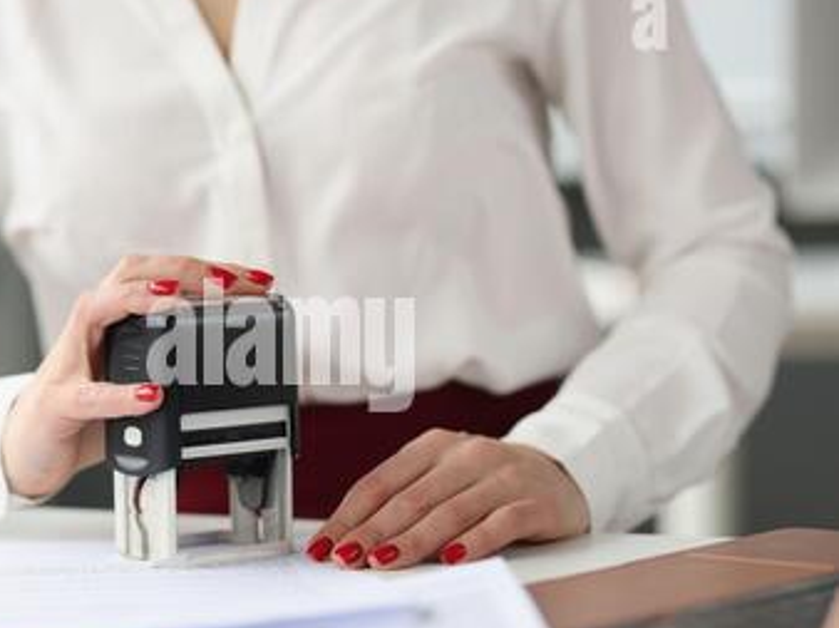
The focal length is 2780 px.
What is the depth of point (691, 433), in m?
1.752
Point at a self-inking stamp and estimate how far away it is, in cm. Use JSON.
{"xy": [207, 425], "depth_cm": 148.2}
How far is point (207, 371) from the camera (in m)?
1.469
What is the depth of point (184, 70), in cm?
184.7
